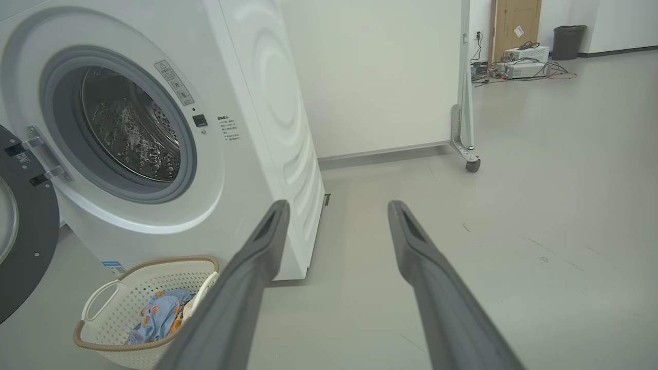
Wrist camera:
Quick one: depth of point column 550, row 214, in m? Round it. 0.69 m.
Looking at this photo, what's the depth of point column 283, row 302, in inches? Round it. About 24 in.
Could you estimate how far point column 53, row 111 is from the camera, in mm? Estimated at 472 mm.
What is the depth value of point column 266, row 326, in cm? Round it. Around 57 cm.
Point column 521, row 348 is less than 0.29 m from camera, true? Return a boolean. false
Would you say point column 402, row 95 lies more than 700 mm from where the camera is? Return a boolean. true
